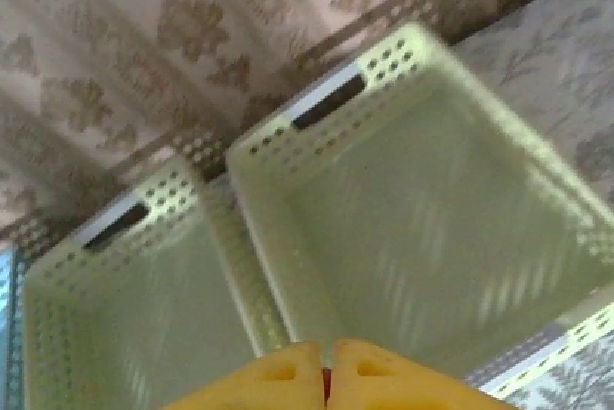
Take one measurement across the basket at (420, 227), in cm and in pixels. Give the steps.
Actual size ≈ 21.0 cm
Opposite edges: (289, 330), (549, 145)
Size in pixels = √((549 - 289)² + (330 - 145)²) = 319 px
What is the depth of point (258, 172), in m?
0.54
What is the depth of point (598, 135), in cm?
44.8
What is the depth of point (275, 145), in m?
0.53
